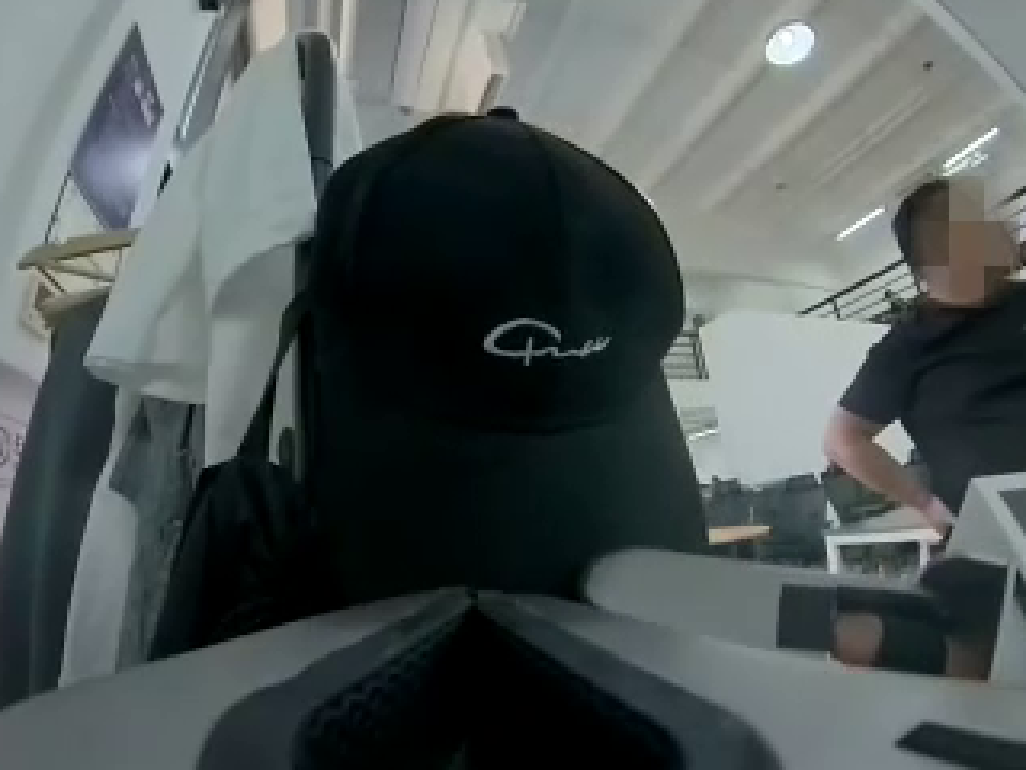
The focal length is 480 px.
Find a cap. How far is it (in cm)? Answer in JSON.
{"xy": [498, 299], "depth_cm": 17.7}
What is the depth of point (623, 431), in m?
0.191
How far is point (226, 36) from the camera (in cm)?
247.9
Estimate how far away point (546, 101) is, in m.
5.579
